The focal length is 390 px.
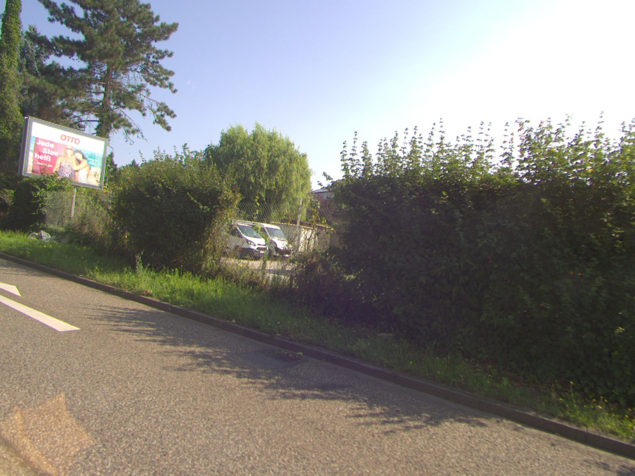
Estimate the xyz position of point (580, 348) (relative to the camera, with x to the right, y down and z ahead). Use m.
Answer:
(3.23, 1.31, 4.58)

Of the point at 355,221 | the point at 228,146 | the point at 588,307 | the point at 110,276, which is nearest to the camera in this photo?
the point at 588,307

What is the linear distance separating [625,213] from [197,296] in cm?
691

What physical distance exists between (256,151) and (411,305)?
96.0 feet

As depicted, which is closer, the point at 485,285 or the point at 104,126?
the point at 485,285

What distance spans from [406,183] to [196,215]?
573 centimetres

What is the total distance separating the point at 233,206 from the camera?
10.0 meters

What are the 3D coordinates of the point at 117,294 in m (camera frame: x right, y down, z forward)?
(-4.06, 1.12, 8.27)

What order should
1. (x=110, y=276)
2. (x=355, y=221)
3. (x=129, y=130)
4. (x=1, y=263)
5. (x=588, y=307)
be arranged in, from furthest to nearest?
1. (x=129, y=130)
2. (x=1, y=263)
3. (x=110, y=276)
4. (x=355, y=221)
5. (x=588, y=307)

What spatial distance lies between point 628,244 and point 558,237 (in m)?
0.73

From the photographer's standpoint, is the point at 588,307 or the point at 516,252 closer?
the point at 588,307

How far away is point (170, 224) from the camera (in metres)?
10.2

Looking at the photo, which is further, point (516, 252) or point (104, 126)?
point (104, 126)

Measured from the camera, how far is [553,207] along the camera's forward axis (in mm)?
4770

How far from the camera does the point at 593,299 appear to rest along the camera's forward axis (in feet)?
14.4

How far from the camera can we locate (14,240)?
13.4 meters

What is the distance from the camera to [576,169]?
16.0 feet

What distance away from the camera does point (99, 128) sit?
27.1 m

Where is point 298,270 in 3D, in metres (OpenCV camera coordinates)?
(-0.38, 0.65, 8.12)

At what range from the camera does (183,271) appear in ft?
34.0

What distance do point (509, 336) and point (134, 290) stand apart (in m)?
7.00

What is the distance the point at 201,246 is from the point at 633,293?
29.7ft

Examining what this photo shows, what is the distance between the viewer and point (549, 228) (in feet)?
15.1
